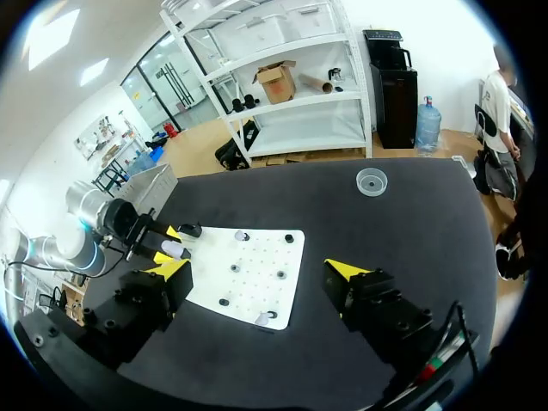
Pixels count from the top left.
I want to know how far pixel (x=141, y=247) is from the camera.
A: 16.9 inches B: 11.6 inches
B
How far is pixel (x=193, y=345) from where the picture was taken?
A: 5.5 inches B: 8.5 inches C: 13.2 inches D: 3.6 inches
B
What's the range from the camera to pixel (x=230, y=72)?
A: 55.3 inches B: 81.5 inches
A
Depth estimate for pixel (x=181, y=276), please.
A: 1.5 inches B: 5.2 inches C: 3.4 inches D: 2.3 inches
C
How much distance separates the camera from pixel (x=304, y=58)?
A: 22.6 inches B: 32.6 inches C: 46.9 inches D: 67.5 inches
C
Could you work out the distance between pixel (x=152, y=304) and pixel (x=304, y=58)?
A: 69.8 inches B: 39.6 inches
A
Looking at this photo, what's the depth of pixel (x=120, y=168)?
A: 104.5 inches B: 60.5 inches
A
